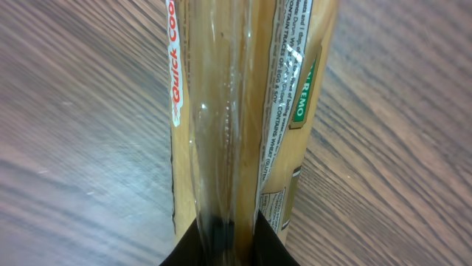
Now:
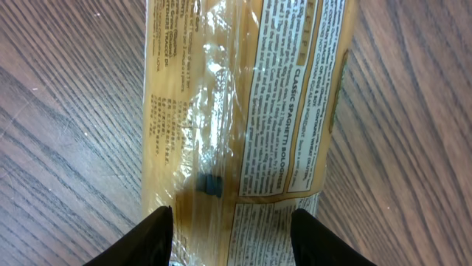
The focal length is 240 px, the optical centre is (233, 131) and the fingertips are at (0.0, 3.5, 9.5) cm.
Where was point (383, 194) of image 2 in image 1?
[339, 167]
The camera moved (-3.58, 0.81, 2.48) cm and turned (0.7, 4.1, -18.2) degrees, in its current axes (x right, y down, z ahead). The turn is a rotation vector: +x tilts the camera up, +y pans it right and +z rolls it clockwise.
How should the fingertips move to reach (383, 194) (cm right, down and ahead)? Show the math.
In image 1: (339, 167)
Lens distortion: small
Corrected for the turn = (339, 167) rotated by (-0.7, -4.1, 18.2) degrees = (303, 197)
Disparity in x = 303 - 383 = -80 px
Pixels from centre = 303 - 233 = 70 px
Depth = (focal length · move right - pixels from centre · move ahead) / disparity = (240 · (-3.58) - 70 · 2.48) / (-80) = (-859.2 - 173.6) / (-80) = -1032.8 / (-80) = 12.9 cm
Right of the camera = (x - centre x) · depth / focal length = (383 - 233) · 12.9 / 240 = 8.1 cm
Down from the camera = (y - centre y) · depth / focal length = (194 - 131) · 12.9 / 240 = 3.4 cm
Offset = (right, down, depth) - fingertips = (8.1, 3.4, 12.9) - (0.0, 3.5, 9.5) = (8.1, -0.1, 3.4) cm
Would closing now pinch that exact spot? no
